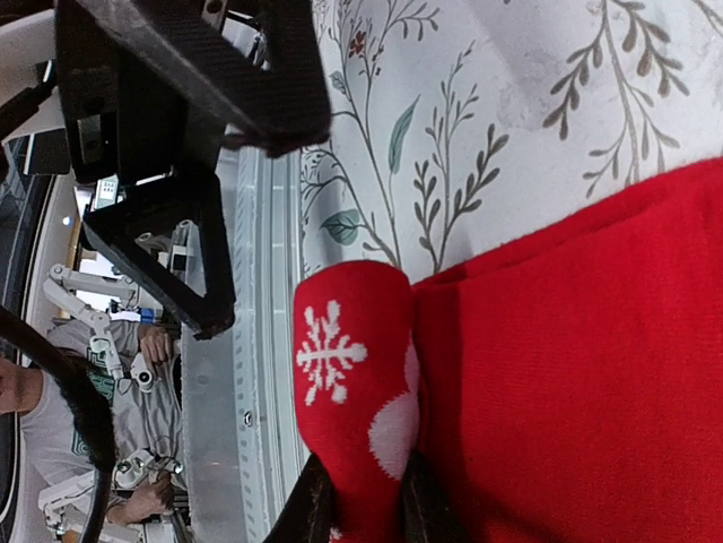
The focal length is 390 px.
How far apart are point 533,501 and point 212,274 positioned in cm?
13.0

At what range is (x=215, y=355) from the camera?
33.8 centimetres

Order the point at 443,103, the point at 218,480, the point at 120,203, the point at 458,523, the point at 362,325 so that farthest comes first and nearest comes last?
1. the point at 218,480
2. the point at 120,203
3. the point at 443,103
4. the point at 362,325
5. the point at 458,523

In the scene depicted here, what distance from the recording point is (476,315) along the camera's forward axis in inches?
3.30

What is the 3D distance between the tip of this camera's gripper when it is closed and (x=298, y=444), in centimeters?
9.0

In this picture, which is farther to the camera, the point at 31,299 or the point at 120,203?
the point at 31,299

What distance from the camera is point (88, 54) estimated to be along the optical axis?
0.079 meters

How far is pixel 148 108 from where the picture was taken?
119mm

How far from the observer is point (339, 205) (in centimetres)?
16.0

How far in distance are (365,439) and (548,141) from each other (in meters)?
0.077

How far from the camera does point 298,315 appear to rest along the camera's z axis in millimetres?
99

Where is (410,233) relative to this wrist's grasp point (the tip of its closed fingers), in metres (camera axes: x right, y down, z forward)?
(0.013, -0.063, 0.025)

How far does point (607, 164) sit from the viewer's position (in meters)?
0.065

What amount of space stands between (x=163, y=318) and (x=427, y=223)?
100.2cm

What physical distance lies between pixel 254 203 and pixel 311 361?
0.195 meters

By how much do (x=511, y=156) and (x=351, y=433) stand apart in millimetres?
74

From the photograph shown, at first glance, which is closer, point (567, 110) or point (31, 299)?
point (567, 110)

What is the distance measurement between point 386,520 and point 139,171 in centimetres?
15.7

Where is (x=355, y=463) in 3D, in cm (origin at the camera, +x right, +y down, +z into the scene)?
(-0.2, 4.1, 7.4)

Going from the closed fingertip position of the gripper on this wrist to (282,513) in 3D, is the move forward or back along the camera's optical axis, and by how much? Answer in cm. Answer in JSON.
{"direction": "back", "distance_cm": 2.8}

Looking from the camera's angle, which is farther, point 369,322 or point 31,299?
point 31,299

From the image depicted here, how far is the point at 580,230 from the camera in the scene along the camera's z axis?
0.226 ft

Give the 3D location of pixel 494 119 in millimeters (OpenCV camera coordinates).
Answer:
(34, -39, 92)

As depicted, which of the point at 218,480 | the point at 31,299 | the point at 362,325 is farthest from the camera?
the point at 31,299

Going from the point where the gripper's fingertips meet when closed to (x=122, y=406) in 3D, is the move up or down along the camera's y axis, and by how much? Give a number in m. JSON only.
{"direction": "down", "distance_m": 0.348}

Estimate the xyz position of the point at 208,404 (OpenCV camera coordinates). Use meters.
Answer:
(-0.160, 0.139, 0.360)

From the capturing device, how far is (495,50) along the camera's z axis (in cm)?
9.2
